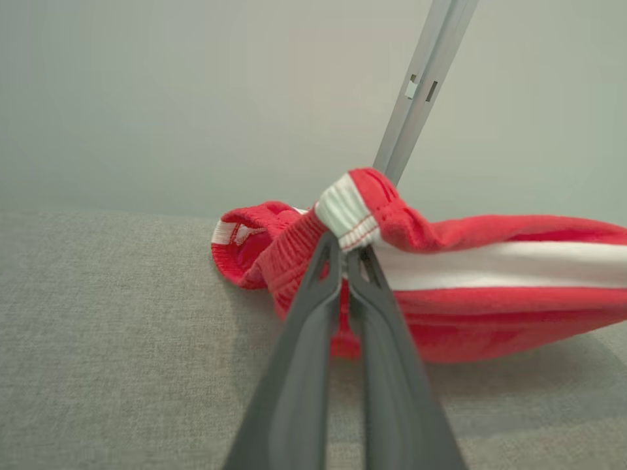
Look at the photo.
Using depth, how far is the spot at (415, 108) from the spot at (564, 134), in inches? 14.0 inches
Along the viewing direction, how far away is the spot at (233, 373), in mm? Its depth is about 176 millimeters.
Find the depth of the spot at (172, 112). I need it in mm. Maybe 476 millimeters.
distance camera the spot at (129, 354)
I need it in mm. It's 171 millimeters away.
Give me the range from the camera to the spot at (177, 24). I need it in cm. The spot at (177, 24) sits about 41.1 centimeters away.
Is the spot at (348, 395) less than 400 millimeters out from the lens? Yep
